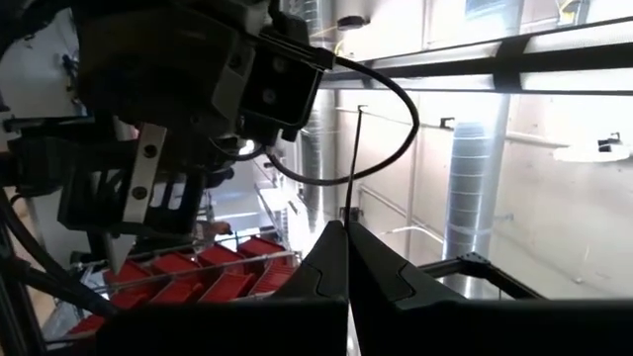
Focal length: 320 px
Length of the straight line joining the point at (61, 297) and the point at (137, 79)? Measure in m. 0.637 metres
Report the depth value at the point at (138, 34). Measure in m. 0.113 metres
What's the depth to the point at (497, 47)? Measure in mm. 1258 millimetres
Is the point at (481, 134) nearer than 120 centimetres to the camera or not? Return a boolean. false
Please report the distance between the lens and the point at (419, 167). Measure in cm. 298.6 centimetres
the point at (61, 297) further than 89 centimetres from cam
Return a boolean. false
